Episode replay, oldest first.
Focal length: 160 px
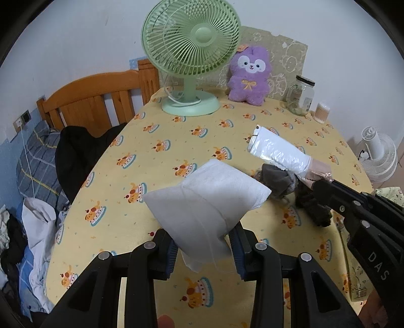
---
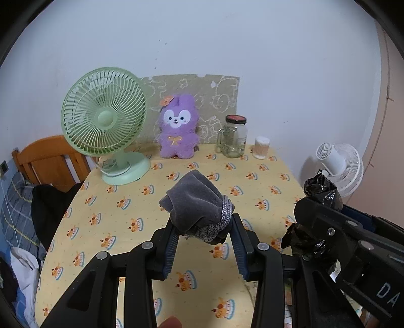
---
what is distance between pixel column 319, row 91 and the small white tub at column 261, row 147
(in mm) 442
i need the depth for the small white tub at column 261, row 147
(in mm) 518
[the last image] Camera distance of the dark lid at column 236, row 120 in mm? 459
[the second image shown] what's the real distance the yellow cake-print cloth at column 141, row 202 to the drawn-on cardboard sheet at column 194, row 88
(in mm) 416
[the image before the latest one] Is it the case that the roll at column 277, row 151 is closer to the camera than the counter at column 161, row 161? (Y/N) Y.
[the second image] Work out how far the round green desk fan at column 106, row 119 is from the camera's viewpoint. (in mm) 260
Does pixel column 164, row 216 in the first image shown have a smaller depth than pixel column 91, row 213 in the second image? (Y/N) Y.
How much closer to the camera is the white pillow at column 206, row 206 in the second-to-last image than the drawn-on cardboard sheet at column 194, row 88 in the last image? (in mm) 392
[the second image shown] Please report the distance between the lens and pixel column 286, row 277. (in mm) 62
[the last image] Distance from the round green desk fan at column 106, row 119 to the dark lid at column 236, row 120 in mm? 367
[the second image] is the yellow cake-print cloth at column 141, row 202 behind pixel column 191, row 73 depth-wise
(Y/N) N.
